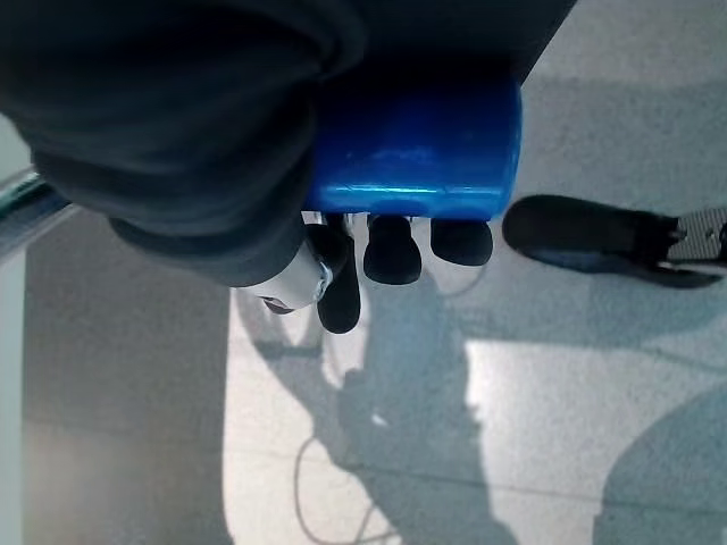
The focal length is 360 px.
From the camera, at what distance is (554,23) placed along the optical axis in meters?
0.075

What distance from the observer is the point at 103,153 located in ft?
0.158

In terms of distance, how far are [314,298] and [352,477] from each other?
33.7 centimetres

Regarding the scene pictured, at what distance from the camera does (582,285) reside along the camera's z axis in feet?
1.193

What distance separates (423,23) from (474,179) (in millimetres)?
35

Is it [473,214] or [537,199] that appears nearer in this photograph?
[473,214]

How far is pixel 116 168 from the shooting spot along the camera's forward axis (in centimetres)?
5.2

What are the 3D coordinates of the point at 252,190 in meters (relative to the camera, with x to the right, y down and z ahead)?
(-0.016, -0.017, 0.061)

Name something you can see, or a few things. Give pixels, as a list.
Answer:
- blue grip [416,154]

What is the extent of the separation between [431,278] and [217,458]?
0.319m

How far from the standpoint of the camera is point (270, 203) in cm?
6.9

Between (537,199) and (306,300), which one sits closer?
(306,300)

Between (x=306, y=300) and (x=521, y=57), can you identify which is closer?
(x=521, y=57)

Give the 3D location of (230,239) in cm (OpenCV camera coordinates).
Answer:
(-2.2, -0.9, 6.7)

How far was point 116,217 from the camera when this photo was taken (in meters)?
0.061

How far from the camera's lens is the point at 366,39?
69mm

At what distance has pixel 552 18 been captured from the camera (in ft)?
0.239
